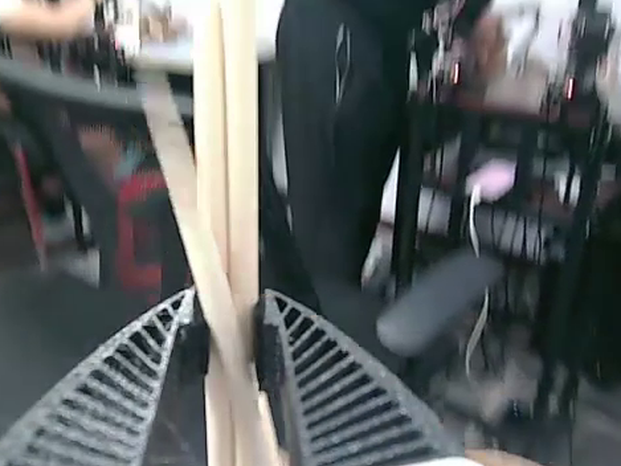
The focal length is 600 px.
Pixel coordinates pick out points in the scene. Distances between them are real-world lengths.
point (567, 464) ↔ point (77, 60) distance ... 192 cm
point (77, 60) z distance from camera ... 209 cm
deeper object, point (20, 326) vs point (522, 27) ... Point (522, 27)
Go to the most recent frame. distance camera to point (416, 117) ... 127 cm
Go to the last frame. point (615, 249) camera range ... 149 cm
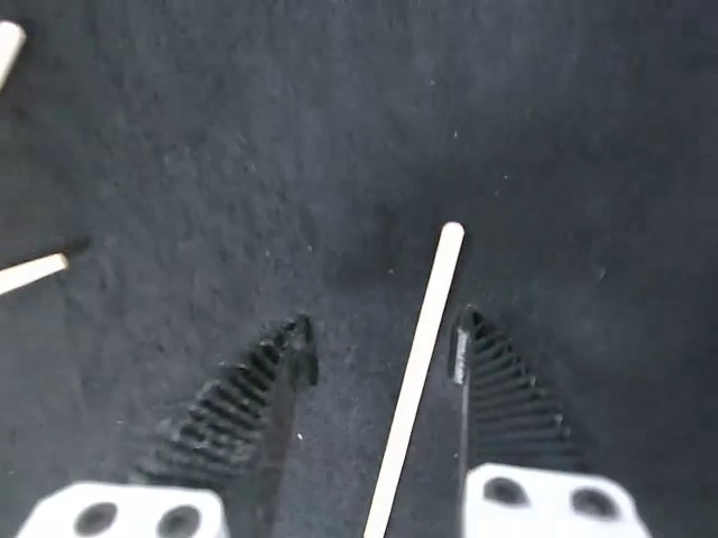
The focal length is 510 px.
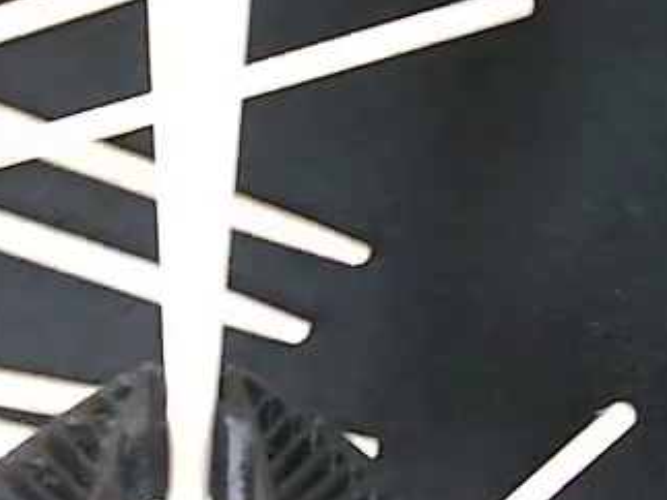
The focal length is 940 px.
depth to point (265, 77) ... 18 cm
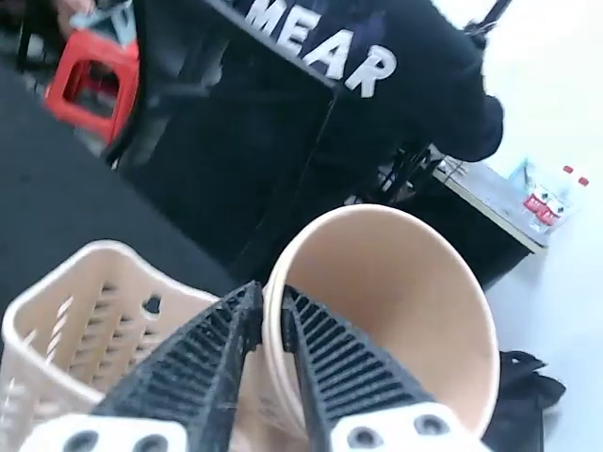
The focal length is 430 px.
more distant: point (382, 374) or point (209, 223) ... Point (209, 223)
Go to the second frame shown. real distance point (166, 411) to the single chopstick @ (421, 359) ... 8 cm
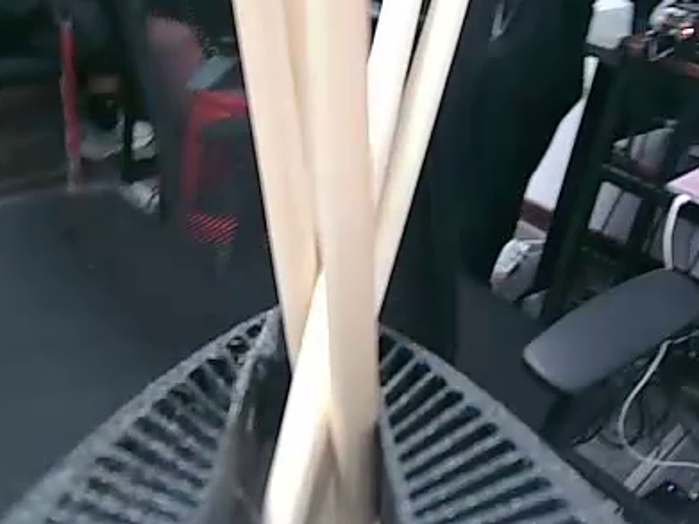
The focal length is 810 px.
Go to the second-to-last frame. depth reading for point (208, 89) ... 62 cm
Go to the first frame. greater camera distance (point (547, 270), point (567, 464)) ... Point (547, 270)
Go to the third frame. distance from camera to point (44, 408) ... 19 cm
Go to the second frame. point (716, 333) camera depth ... 15 cm
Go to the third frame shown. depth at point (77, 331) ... 19 cm
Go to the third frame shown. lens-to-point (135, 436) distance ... 12 cm
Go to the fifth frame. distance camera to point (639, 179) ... 121 cm
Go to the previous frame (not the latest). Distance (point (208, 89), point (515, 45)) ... 126 cm
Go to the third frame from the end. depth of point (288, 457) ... 11 cm
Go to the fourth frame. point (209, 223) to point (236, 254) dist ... 7 cm
